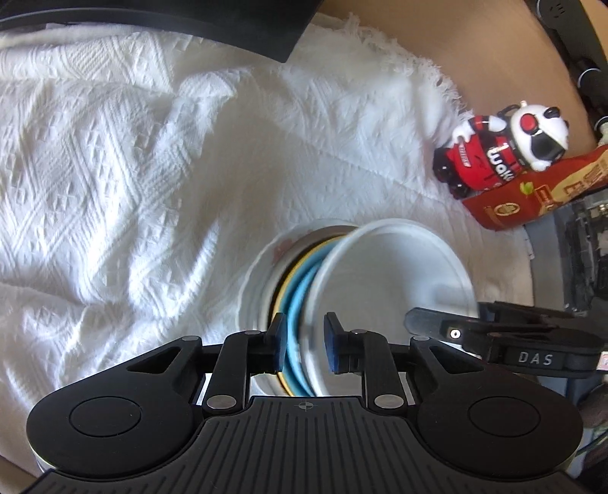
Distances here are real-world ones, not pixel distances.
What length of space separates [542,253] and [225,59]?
69.3 cm

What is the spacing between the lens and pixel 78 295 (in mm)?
173

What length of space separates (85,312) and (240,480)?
21.0cm

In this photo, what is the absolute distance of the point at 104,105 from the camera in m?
0.173

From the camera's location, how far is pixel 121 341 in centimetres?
18.6

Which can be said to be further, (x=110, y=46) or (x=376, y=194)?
(x=376, y=194)

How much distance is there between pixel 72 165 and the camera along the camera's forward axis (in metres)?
0.166

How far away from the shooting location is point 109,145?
0.177 m

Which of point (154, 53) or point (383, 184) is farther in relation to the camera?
point (383, 184)

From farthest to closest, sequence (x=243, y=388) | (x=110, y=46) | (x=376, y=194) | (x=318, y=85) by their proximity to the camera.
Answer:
(x=376, y=194)
(x=318, y=85)
(x=110, y=46)
(x=243, y=388)

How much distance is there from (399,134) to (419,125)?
46 mm

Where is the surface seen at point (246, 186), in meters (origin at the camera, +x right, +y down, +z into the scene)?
(-0.054, -0.062, 0.263)

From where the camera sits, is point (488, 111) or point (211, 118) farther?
point (488, 111)

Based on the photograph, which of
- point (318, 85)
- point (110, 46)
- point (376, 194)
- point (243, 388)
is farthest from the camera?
point (376, 194)

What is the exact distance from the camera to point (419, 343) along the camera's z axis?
84 millimetres

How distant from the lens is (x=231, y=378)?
70mm

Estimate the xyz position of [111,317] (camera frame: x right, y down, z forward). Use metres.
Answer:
(-0.153, 0.053, 0.186)

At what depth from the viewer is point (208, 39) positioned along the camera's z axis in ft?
0.645

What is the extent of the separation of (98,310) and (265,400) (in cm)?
19.4

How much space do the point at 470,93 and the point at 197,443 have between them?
504mm

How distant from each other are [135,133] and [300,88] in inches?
7.16

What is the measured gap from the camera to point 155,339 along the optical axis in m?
0.196

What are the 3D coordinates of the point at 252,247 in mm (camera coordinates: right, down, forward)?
(-47, -4, 260)
